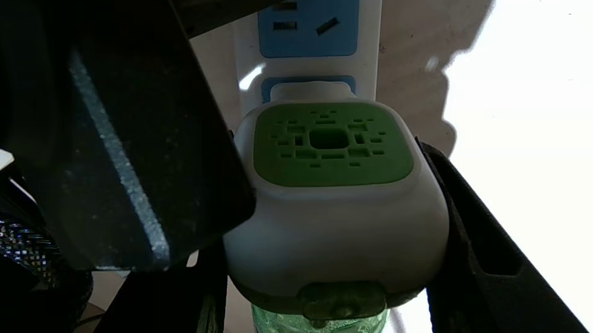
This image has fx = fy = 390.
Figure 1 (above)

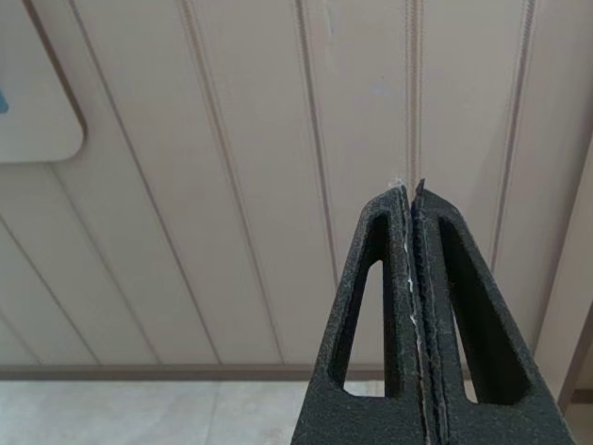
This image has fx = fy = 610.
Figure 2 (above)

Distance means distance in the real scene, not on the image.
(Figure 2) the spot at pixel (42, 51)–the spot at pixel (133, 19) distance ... 10.7 cm.
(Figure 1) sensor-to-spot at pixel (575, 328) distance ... 6.4 cm.
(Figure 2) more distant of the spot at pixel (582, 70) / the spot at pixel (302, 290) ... The spot at pixel (302, 290).
